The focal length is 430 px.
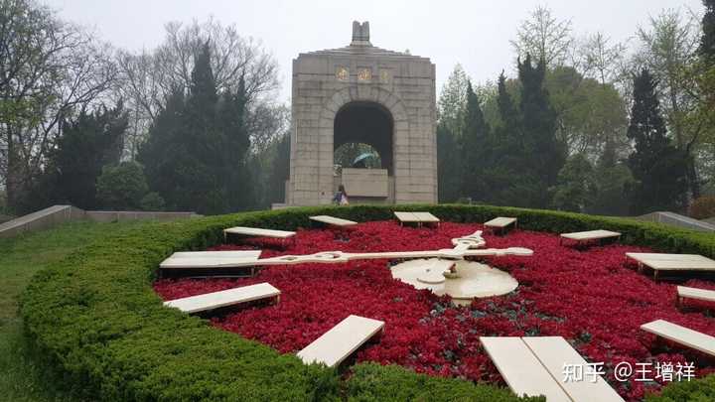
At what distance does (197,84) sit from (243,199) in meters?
7.23

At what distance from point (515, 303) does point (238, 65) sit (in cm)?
3285

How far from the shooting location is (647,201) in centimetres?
2056

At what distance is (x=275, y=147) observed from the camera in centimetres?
3922

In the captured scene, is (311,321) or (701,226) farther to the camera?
(701,226)

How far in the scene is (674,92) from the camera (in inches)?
930

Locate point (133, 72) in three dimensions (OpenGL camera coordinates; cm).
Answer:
(-1606, 919, -3097)

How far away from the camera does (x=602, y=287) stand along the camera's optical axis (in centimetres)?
490

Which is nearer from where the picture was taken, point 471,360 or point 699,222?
point 471,360

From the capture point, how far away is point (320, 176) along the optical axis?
53.1 feet

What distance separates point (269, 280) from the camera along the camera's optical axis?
4996mm

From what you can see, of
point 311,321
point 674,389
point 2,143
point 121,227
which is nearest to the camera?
point 674,389

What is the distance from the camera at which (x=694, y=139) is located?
20.6 m

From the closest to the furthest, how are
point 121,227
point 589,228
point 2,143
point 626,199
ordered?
point 589,228 → point 121,227 → point 2,143 → point 626,199

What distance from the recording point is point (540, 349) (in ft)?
9.70

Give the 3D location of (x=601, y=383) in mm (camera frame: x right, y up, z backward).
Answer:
(1395, -1046, -2471)

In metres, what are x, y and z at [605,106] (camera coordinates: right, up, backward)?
(15.53, 5.91, -27.06)

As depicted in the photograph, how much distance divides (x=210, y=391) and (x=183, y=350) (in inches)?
23.6

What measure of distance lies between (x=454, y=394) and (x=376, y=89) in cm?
1540

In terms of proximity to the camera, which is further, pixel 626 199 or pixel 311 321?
pixel 626 199

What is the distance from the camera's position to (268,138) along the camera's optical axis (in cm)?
3756

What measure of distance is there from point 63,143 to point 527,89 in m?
24.1

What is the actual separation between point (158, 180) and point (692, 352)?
2396 centimetres
